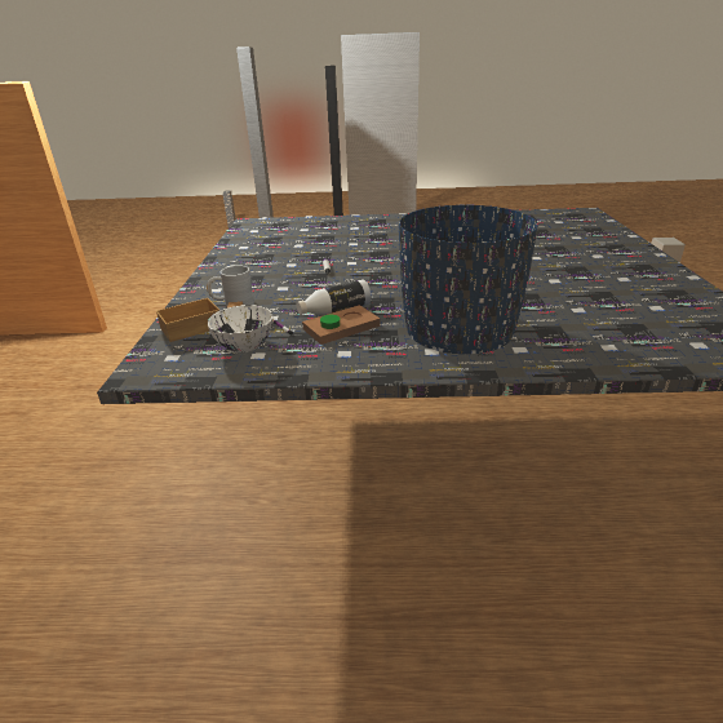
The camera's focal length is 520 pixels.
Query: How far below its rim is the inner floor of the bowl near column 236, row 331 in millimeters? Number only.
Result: 56
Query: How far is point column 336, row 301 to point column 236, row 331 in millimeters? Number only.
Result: 224
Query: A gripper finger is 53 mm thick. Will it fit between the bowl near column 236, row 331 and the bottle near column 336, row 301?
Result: Yes.
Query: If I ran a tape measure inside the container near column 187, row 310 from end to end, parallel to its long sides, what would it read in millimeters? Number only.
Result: 110
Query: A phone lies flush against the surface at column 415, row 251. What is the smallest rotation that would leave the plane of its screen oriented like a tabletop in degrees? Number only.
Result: 89
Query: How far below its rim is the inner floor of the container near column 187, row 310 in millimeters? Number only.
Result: 40
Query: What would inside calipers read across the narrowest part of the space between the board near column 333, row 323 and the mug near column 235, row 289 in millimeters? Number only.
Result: 184
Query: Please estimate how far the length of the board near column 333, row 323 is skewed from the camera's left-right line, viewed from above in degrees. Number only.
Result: 32
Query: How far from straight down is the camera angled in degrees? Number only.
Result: 59
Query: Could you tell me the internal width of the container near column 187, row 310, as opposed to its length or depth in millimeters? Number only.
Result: 75
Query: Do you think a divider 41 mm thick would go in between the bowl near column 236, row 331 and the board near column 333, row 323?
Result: Yes.
